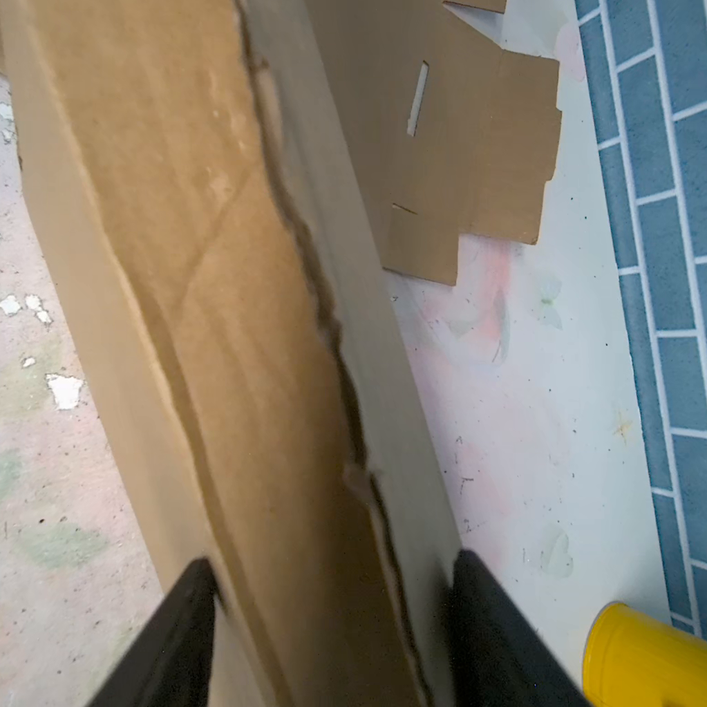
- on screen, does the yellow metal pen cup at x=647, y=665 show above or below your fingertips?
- Below
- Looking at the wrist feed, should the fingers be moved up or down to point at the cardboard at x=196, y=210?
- Up
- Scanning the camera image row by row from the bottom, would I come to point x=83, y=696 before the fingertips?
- Yes
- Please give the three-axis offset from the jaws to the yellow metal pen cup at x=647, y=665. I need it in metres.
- 0.248m to the right, 0.297m down and 0.140m forward
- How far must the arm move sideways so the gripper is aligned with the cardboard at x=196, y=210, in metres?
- 0.020m to the left
